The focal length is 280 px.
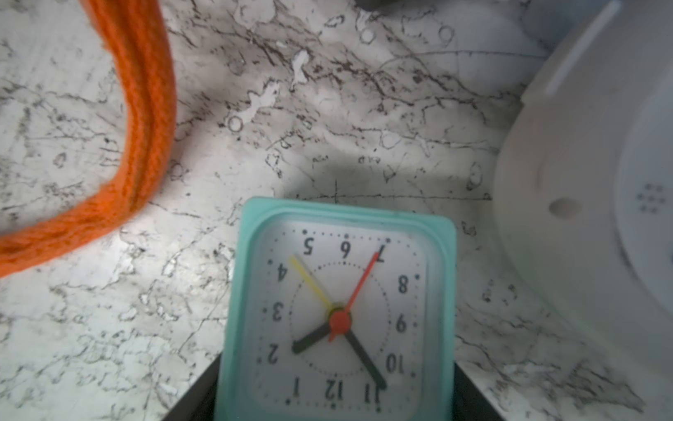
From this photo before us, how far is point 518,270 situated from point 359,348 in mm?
74

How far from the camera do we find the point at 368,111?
0.335ft

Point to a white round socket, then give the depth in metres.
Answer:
[635,178], 0.065 metres

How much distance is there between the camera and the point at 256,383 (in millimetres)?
74

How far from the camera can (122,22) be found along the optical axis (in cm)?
6.5

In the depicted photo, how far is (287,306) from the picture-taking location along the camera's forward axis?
0.077m

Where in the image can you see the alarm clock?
(334,327)

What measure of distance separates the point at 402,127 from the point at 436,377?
3.00 inches

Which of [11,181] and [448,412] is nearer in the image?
[448,412]

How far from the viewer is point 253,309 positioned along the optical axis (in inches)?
3.01

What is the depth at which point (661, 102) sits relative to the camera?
62 mm

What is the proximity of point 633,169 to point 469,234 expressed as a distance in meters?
0.050

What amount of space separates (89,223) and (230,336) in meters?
0.072

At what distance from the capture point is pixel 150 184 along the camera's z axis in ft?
0.320

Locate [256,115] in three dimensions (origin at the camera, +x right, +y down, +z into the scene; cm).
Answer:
(-2.9, -3.2, 10.0)

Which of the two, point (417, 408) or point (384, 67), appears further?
point (384, 67)

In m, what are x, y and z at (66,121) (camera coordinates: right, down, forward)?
(-0.097, -0.030, 0.099)

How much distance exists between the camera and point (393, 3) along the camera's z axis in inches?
3.78
